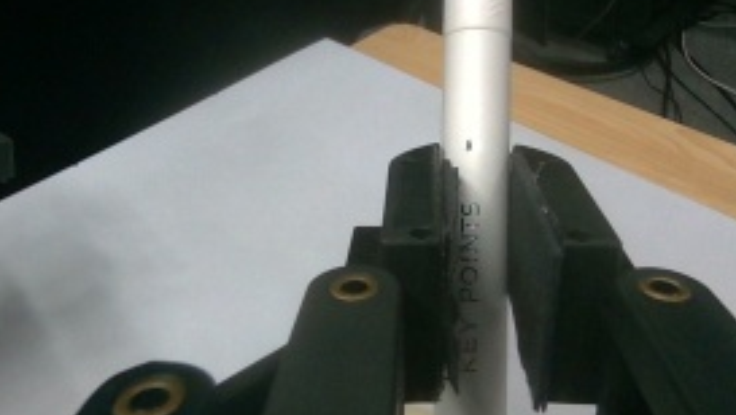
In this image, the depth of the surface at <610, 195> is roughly three hundred sixty-one millimetres.
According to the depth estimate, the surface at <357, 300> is sixty-nine millimetres from the camera.
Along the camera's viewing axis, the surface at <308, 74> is five hundred twenty-six millimetres out.
